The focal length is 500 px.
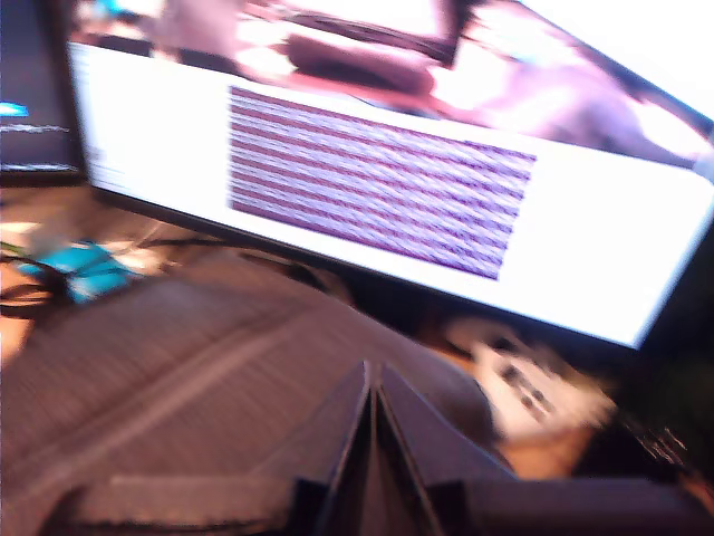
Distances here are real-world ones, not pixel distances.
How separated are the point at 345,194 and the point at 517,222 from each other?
0.478 feet

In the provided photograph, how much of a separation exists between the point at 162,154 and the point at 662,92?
41.5cm

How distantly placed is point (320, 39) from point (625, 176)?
24.2cm

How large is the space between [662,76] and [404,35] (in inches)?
6.71

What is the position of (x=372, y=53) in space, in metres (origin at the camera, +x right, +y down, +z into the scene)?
(0.006, -0.160, 0.372)

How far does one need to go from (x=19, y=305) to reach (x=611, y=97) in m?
0.583

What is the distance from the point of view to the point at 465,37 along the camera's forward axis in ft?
1.138

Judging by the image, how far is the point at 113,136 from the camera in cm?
49.3

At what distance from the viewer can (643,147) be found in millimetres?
344

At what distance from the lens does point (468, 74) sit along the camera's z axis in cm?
35.8

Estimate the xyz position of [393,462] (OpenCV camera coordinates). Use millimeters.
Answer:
(6, 37, 99)

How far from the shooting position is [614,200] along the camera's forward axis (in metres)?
0.367

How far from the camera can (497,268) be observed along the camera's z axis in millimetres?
426

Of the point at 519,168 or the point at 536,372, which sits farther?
the point at 536,372

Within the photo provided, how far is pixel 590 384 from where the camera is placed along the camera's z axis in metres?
0.497

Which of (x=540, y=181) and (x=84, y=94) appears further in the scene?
(x=84, y=94)

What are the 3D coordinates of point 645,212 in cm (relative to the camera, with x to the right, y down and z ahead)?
(20.1, -4.2, 36.4)

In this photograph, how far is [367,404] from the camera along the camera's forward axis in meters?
0.112

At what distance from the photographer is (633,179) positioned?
1.166 ft

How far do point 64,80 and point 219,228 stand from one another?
0.644 ft

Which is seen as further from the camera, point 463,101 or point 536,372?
point 536,372
